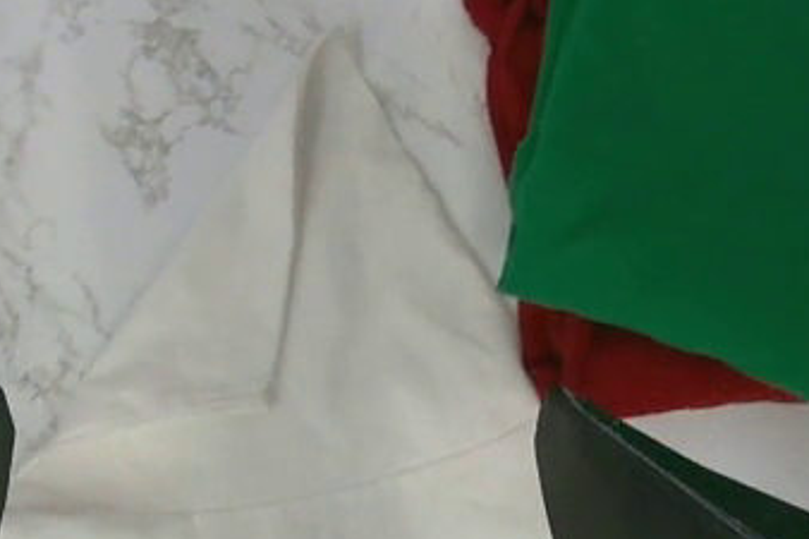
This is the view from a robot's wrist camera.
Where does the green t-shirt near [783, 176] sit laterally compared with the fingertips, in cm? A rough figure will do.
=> 19 centimeters right
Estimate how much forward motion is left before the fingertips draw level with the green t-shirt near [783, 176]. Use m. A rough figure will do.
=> 0.17 meters
